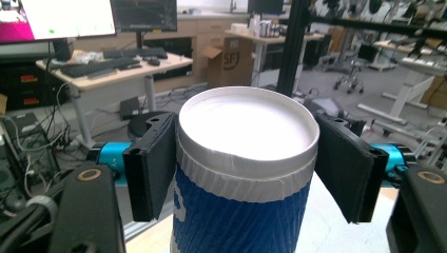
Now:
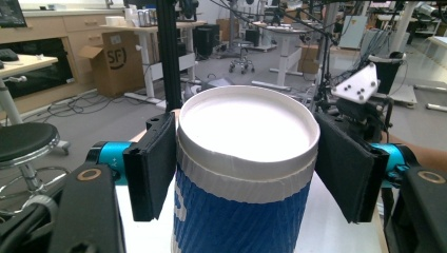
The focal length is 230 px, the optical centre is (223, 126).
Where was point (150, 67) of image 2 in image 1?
[259, 75]
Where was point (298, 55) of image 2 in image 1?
[427, 84]
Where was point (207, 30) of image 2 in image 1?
[318, 40]
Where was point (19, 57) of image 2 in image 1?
[168, 56]
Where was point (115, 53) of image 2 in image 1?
[230, 55]
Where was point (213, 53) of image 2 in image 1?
[319, 64]
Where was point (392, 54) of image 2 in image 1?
out of view
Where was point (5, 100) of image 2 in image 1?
[149, 86]
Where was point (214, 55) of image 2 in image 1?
[319, 67]
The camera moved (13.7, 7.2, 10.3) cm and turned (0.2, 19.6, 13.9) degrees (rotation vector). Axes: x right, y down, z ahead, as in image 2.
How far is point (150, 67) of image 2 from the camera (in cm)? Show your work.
In image 1: (259, 75)
Lens distortion: small
Corrected for the turn = (259, 75) rotated by (-0.2, -19.6, -13.9) degrees = (167, 78)
Parallax in x = 167 − 150 = 17 px
Pixels from centre = 167 − 223 = -56 px
Depth = (focal length × move right − pixels from centre × move ahead) / parallax = (230 × 13.7 − (-56) × 10.3) / 17 = (3151 − (-576.8)) / 17 = 3727.8 / 17 = 219.3 cm
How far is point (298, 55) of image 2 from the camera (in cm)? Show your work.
In image 1: (427, 84)
Lens distortion: small
Corrected for the turn = (427, 84) rotated by (-0.2, -19.6, -13.9) degrees = (304, 62)
Parallax in y = 62 − 55 = 7 px, too small to triangulate
Estimated depth ≈ 308.2 cm
